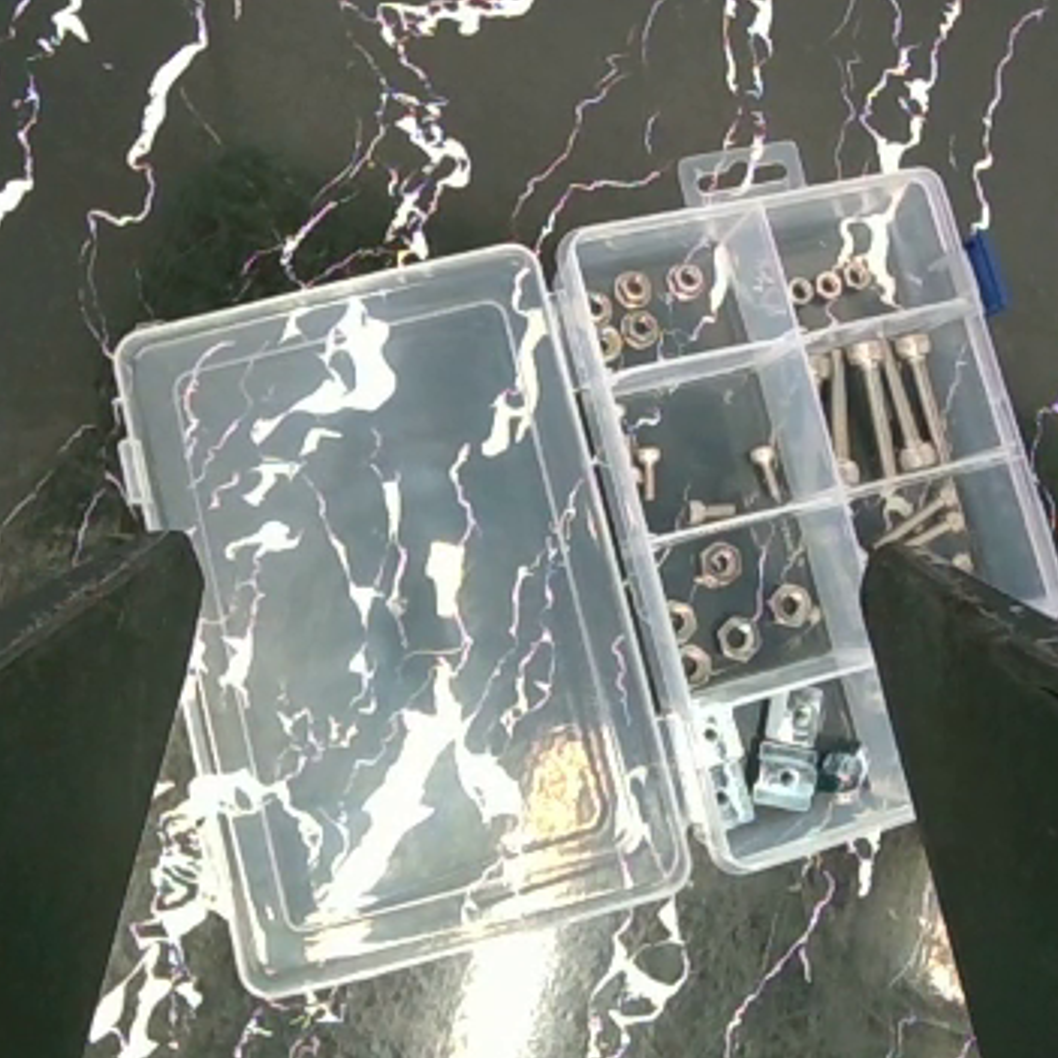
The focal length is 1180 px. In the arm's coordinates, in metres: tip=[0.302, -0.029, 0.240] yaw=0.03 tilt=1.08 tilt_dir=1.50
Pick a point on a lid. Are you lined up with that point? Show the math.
Lid: at (426, 715)
Spot straight below the gripper: (407, 634)
Error right in the image ≈ 0.006 m
Error up in the image ≈ -0.025 m
Image right, in the arm's axes = (cos(yaw), sin(yaw)) = (cos(0.03), sin(0.03)) = (1.000, 0.030)
Image up, in the arm's axes = (-sin(yaw), cos(yaw)) = (-0.030, 1.000)
Move = error right × image right + error up × image up = 0.006 × (1.000, 0.030) + (-0.025) × (-0.030, 1.000) = (0.007, -0.025) m
Goal = tip + move = (0.302, -0.029) + (0.007, -0.025) = (0.309, -0.054) m
Distance to move = √(0.007² + (-0.025)²) = 0.026 m
Lined up (within 0.02 m)? 0.026 ≥ 0.02, so no
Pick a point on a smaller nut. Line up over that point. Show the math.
Smaller nut: at (739, 640)
Spot straight below the gripper: (407, 634)
Error right in the image ≈ 0.108 m
Error up in the image ≈ 0.000 m
Image right, in the arm's axes = (cos(yaw), sin(yaw)) = (cos(0.03), sin(0.03)) = (1.000, 0.030)
Image up, in the arm's axes = (-sin(yaw), cos(yaw)) = (-0.030, 1.000)
Move = error right × image right + error up × image up = 0.108 × (1.000, 0.030) + 0.000 × (-0.030, 1.000) = (0.108, 0.003) m
Goal = tip + move = (0.302, -0.029) + (0.108, 0.003) = (0.410, -0.026) m
Distance to move = √(0.108² + 0.003²) = 0.108 m
Lined up before moving (within 0.02 m)? 0.108 ≥ 0.02, so no
